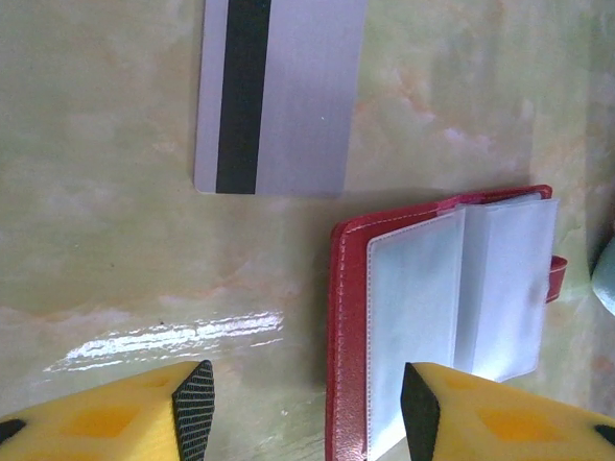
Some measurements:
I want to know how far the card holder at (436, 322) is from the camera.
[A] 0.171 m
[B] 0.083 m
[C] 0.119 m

[A] 0.171 m

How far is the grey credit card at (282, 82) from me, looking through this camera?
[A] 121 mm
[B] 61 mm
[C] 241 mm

[A] 121 mm

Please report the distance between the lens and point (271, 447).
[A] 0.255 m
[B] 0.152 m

[B] 0.152 m

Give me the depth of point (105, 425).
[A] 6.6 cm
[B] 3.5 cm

[A] 6.6 cm

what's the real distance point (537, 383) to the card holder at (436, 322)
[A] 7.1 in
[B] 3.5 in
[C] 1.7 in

[A] 7.1 in

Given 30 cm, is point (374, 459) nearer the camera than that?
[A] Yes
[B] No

[A] Yes

